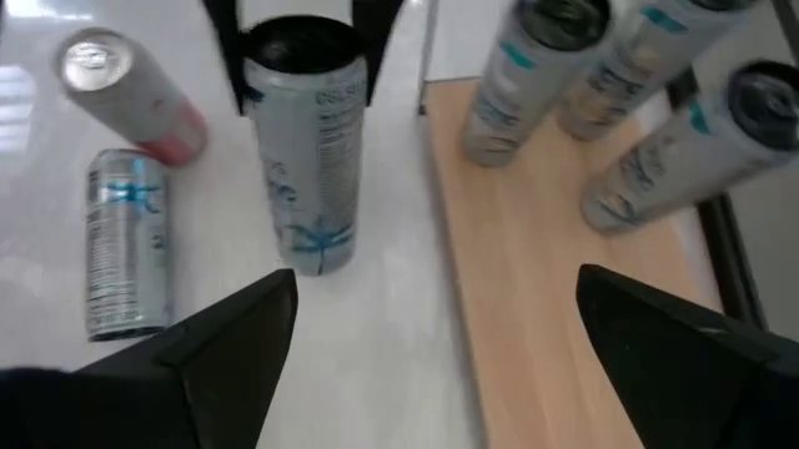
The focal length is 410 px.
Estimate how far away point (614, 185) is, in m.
0.304
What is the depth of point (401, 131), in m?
0.421
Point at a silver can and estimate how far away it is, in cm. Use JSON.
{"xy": [728, 137], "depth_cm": 20.9}
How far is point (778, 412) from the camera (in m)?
0.058
